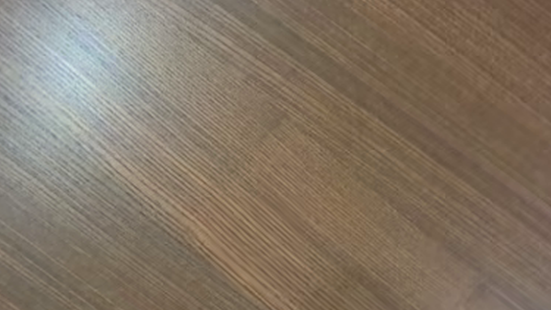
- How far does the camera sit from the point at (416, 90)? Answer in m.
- 0.328 m.
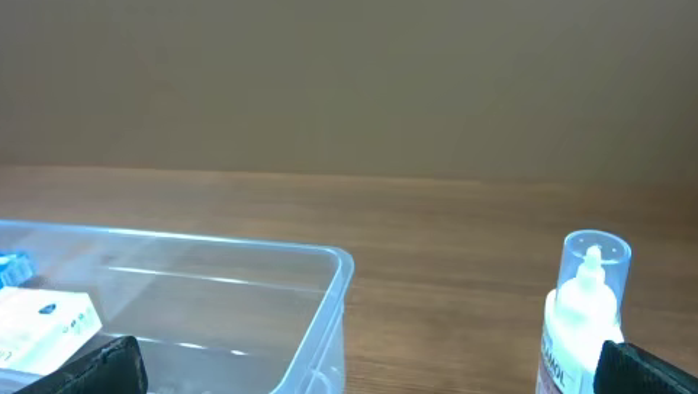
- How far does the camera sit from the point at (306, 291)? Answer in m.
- 0.313 m.
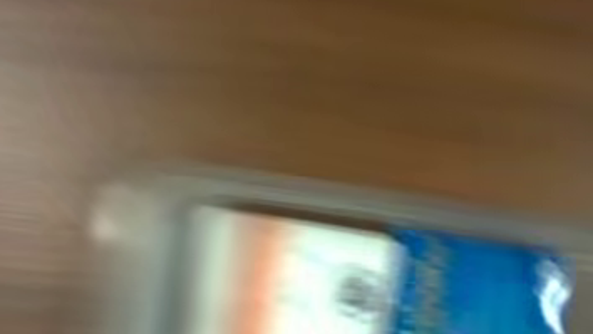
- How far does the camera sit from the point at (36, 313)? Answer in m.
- 0.263 m.
